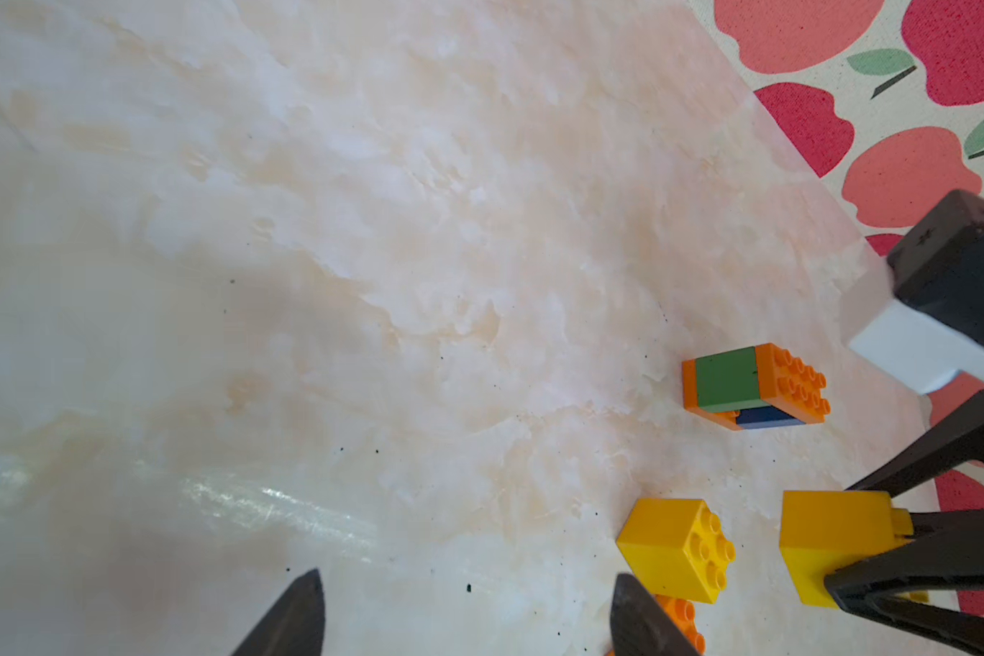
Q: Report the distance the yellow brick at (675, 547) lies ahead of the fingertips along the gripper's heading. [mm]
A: around 95mm
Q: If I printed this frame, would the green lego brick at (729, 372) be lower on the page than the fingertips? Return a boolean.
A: false
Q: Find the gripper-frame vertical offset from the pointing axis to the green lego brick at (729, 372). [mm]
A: 76mm down
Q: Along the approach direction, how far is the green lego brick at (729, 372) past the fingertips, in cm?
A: around 19.4cm
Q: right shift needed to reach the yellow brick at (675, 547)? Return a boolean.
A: true
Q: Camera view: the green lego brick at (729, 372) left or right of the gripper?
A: right
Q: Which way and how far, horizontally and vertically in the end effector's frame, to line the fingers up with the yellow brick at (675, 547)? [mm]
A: 98mm right / 103mm down
